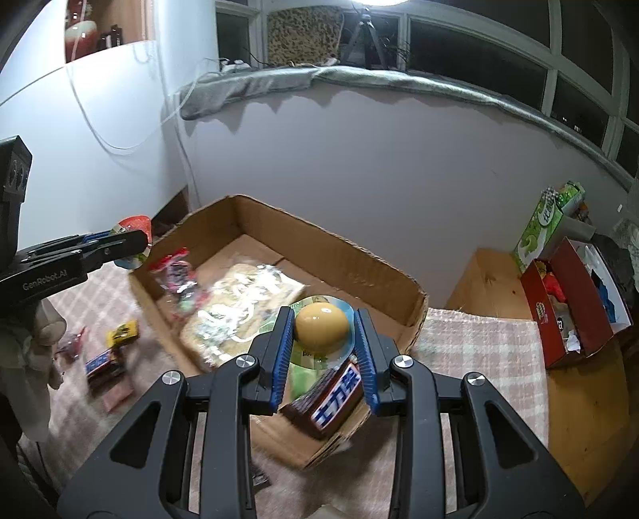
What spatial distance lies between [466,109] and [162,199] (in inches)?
33.70

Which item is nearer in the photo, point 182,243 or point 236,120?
point 182,243

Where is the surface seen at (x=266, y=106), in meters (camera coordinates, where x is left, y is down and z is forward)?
(0.133, -0.356, 0.517)

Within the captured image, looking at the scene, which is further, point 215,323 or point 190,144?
point 190,144

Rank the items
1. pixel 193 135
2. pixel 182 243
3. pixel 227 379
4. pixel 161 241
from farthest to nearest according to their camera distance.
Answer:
1. pixel 193 135
2. pixel 182 243
3. pixel 161 241
4. pixel 227 379

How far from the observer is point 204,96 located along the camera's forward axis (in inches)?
19.93

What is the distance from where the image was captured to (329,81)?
0.443m

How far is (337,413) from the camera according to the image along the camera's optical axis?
0.489ft

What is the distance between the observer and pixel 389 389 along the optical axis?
6.8cm

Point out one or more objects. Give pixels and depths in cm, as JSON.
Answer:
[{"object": "egg snack", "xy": [322, 327], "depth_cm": 10.8}, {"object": "cardboard box", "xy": [399, 276], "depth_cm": 19.8}]

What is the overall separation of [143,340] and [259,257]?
0.573 ft

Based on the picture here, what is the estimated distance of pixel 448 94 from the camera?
15.80 inches

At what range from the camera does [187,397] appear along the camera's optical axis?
6.0cm

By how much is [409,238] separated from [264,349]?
66.7cm

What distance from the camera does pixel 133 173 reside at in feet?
1.617

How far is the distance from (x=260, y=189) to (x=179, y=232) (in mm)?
462

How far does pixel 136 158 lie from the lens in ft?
1.603

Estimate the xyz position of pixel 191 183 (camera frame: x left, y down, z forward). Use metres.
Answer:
(0.433, -0.231, 0.727)
